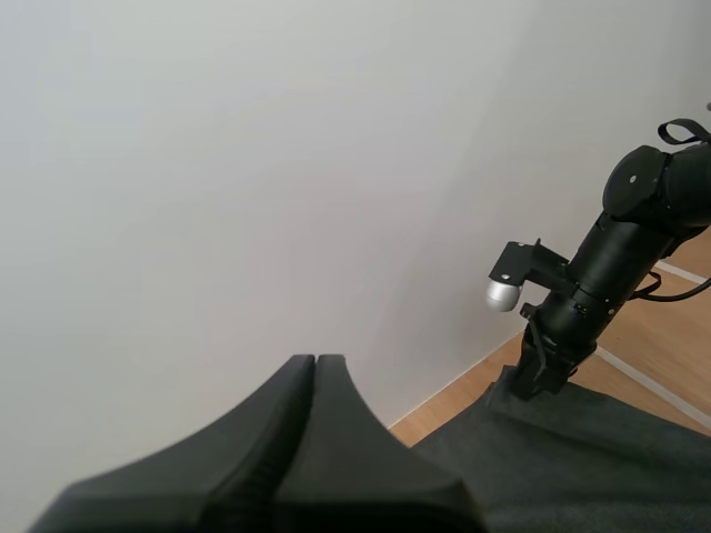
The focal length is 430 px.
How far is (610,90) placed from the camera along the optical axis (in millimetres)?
492

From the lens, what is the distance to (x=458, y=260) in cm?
50.8

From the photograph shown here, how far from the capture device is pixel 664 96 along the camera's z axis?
531 millimetres

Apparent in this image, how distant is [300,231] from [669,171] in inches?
11.84

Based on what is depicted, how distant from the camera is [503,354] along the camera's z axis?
1.942 ft

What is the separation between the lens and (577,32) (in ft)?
1.452

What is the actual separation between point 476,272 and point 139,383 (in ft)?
1.265

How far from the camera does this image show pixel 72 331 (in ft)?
1.201

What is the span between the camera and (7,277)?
328 millimetres

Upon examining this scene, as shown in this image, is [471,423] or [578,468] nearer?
[578,468]

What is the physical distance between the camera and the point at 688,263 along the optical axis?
1.884 ft

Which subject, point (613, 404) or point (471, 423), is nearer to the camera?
point (613, 404)

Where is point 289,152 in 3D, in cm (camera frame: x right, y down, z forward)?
(-6.4, -9.7, 37.5)

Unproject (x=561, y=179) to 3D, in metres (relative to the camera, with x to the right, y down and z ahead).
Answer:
(0.240, -0.102, 0.520)

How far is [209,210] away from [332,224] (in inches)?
4.56

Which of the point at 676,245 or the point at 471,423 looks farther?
the point at 471,423

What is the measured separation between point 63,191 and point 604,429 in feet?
1.794

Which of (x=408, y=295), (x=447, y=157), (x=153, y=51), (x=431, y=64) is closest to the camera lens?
(x=153, y=51)

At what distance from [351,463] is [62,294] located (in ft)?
1.235

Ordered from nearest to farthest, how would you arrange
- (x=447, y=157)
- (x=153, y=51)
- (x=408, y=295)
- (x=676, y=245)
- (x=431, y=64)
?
(x=153, y=51) < (x=676, y=245) < (x=431, y=64) < (x=447, y=157) < (x=408, y=295)

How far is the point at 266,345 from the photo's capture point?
0.452 meters

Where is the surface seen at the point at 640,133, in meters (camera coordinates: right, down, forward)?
(0.351, -0.165, 0.541)

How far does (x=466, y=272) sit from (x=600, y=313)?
177 mm
